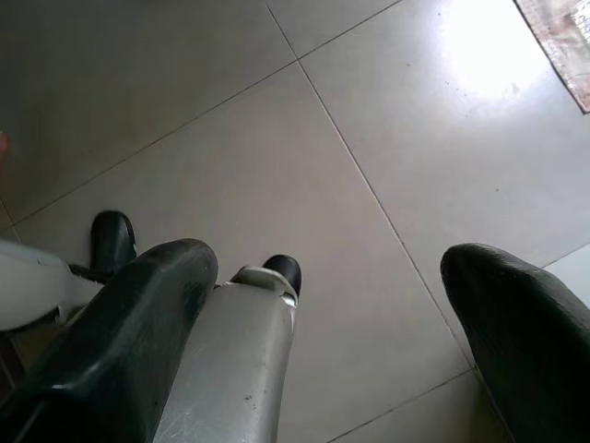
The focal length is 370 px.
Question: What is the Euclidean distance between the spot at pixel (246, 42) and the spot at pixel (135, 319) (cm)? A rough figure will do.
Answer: approx. 65 cm

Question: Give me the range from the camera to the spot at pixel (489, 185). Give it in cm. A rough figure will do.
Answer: approx. 61 cm

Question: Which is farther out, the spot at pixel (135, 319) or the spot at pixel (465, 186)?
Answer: the spot at pixel (465, 186)

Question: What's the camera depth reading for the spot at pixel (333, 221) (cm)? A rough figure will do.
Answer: approx. 62 cm

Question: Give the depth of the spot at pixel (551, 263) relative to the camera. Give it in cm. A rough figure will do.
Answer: approx. 60 cm

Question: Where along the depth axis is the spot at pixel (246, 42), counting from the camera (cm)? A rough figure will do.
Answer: approx. 63 cm

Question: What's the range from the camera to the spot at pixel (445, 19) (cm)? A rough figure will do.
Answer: approx. 61 cm

